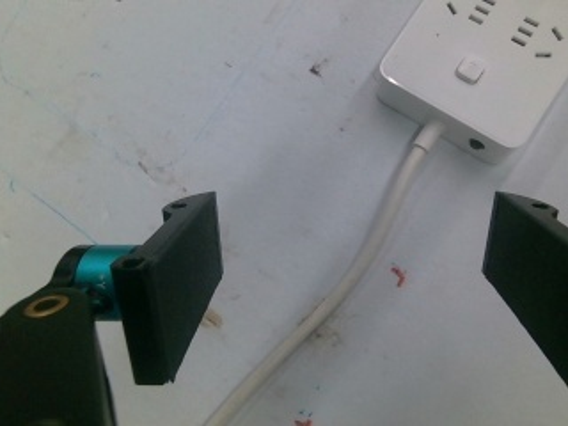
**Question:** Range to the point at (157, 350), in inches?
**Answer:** About 3.1 inches

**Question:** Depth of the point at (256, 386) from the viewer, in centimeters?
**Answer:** About 21.4 centimeters

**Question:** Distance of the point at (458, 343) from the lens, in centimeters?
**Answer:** About 19.5 centimeters

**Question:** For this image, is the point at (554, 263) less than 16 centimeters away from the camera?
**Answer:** Yes

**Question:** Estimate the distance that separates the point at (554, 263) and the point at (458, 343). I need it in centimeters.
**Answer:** About 13.4 centimeters

